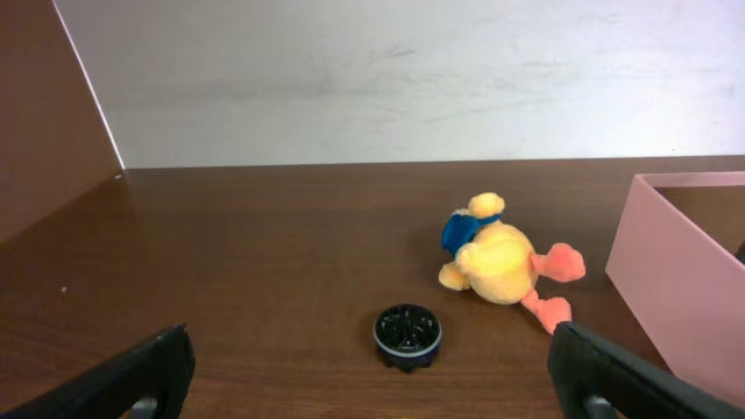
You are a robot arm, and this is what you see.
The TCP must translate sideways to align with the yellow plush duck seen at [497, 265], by 3.9 in right.
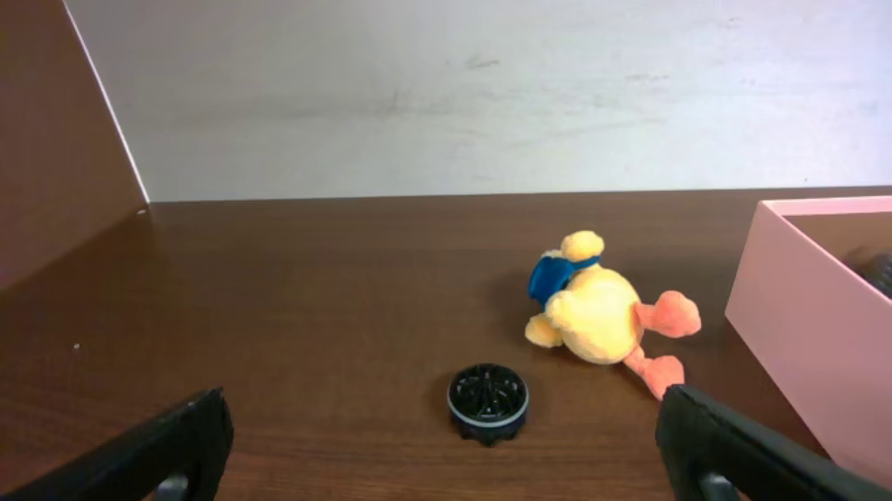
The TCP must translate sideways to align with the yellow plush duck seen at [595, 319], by 3.9 in right.
